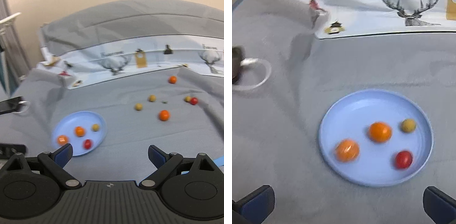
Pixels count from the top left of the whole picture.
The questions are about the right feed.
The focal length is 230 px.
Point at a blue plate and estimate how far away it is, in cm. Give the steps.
Position in the image: (357, 112)
Opposite edges: (320, 123), (430, 153)
Span in pixels = √((430 − 320)² + (153 − 123)²) = 114 px
Actual span ≈ 20.0 cm
Distance = focal length × actual span / span in pixels = 230 × 20.0 / 114 = 40.4 cm
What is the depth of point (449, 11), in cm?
62.0
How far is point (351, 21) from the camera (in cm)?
64.4
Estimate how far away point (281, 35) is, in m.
0.423
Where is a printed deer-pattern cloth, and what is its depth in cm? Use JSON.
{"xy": [418, 10], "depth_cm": 63.1}
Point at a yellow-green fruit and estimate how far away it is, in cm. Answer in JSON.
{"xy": [408, 125], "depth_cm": 40.8}
